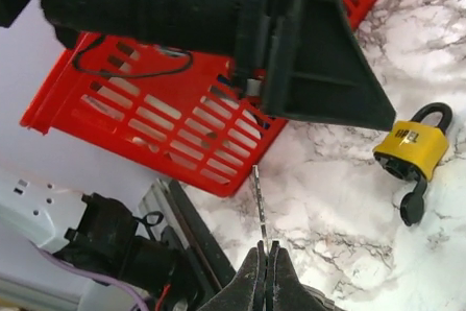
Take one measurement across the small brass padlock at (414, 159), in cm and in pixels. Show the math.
Real size: about 4.7 cm
Edge pixels: (377, 146), (435, 167)
Apparent size = sqrt((435 - 377)^2 + (167 - 146)^2) = 62 px
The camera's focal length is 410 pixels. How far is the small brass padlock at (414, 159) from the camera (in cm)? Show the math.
Depth = focal length * real size / apparent size = 410 * 4.7 / 62 = 31.1 cm
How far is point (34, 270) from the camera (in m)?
0.752
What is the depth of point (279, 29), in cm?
20.3
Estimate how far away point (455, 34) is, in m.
0.366
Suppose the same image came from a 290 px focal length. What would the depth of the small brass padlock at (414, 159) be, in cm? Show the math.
Depth = focal length * real size / apparent size = 290 * 4.7 / 62 = 22.0 cm
